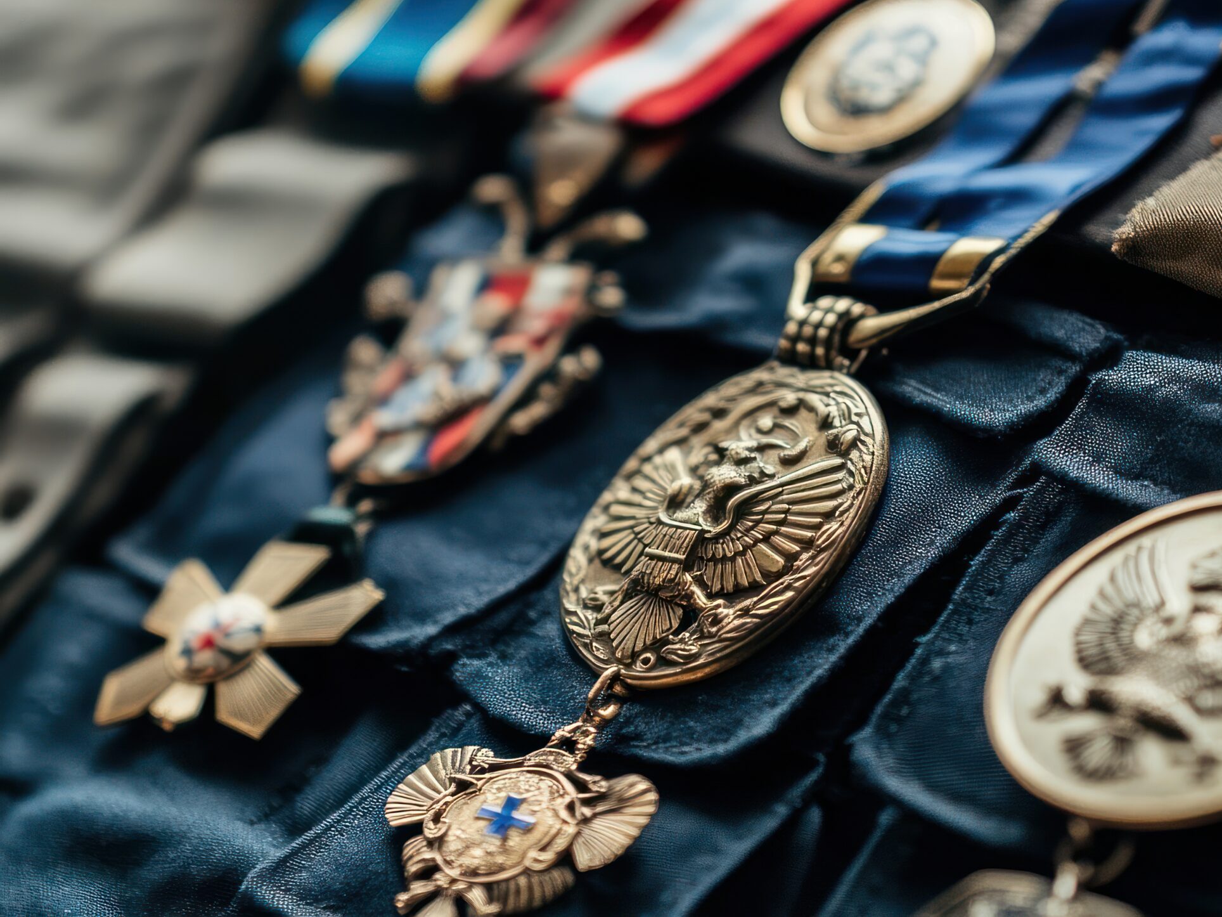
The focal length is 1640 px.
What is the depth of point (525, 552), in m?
0.190
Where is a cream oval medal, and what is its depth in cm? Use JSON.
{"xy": [1204, 657], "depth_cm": 14.0}
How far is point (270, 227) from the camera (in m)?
0.245
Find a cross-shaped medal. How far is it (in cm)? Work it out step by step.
Position in the image: (232, 641)
Edges: (96, 719), (369, 579)
Size in pixels = √((369 − 96)² + (719 − 579)²) = 307 px
True size ≈ 3.5 cm
Depth = focal length × true size ÷ size in pixels = 1640 × 3.5 ÷ 307 = 18.7 cm
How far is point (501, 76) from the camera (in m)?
0.244
